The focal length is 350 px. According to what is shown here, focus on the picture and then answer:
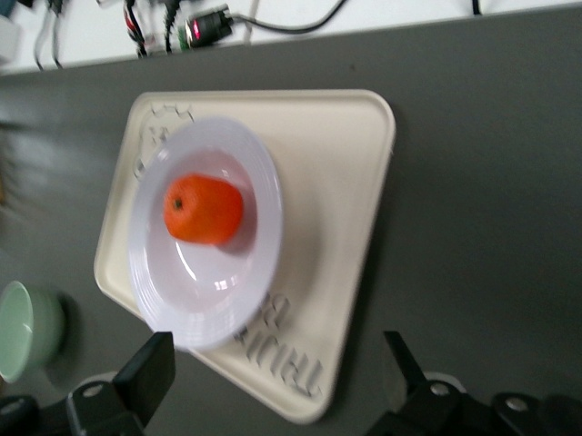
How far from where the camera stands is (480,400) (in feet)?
0.713

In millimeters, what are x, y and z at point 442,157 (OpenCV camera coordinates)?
(106, -44, 250)

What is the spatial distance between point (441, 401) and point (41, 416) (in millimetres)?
114

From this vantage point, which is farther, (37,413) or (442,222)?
(442,222)

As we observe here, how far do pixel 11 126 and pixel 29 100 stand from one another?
10.1 cm

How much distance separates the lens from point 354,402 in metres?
0.262

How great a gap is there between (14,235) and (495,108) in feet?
2.779

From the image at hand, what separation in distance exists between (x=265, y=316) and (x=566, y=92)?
0.275 meters

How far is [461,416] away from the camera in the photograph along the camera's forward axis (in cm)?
9.7

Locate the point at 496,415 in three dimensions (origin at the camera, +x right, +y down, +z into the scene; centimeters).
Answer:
(5.5, 5.3, 9.4)

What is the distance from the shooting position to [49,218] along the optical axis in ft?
2.015

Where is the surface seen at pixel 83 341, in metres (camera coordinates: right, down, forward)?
(-0.299, 0.174, 0.495)

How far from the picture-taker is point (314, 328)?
28.7cm

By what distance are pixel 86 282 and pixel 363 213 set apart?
43.8 centimetres

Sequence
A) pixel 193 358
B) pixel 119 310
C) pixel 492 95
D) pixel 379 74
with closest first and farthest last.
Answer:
1. pixel 492 95
2. pixel 379 74
3. pixel 193 358
4. pixel 119 310

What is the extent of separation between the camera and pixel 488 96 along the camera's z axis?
238 millimetres

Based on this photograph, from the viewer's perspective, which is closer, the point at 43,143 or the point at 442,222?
the point at 442,222

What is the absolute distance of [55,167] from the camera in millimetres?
629

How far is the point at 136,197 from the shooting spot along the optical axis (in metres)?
0.413

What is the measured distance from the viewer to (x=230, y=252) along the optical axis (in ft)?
1.163

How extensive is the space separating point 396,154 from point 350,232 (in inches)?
2.73

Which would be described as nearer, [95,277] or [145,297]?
[145,297]

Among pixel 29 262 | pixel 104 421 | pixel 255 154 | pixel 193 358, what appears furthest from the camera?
pixel 29 262
